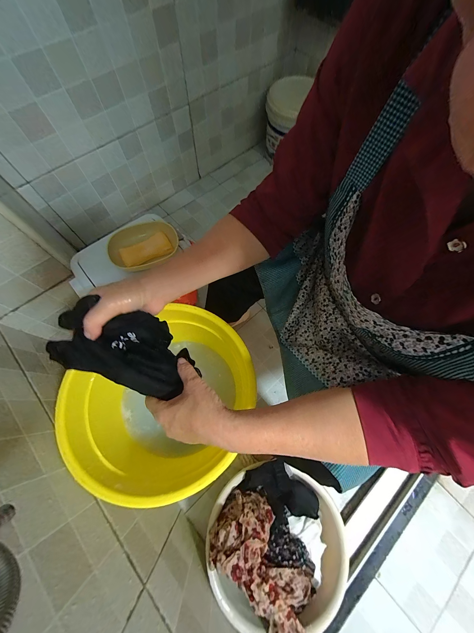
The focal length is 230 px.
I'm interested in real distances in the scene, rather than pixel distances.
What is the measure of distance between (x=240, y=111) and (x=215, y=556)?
1606 millimetres

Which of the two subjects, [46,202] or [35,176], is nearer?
[35,176]

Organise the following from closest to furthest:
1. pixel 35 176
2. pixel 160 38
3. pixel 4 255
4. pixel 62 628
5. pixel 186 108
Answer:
pixel 62 628 < pixel 4 255 < pixel 35 176 < pixel 160 38 < pixel 186 108

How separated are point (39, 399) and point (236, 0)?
139.7cm

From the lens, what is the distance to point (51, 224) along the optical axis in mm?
813

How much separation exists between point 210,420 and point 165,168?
1115 millimetres

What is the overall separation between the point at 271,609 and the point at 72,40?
140.1cm

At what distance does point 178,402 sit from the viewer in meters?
0.282

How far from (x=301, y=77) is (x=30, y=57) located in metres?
1.045

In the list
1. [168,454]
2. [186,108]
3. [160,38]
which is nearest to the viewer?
[168,454]

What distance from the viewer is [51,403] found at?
0.479 metres

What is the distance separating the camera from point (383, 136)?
0.190 metres

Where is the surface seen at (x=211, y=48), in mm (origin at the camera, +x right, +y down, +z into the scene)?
(-93, -981, 832)

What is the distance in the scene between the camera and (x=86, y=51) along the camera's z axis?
2.221 feet

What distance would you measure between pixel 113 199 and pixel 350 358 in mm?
1028

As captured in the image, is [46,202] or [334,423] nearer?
[334,423]

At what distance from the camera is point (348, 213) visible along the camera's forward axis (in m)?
0.253

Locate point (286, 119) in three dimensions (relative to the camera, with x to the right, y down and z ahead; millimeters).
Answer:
(235, -937, 1080)

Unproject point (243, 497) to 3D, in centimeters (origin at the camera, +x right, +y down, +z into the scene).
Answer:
(1.6, 42.7, 53.6)

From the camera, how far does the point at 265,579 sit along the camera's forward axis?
0.445 meters

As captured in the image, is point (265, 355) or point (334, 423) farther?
point (265, 355)

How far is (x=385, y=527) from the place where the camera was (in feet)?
1.963

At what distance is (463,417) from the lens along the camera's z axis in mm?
204
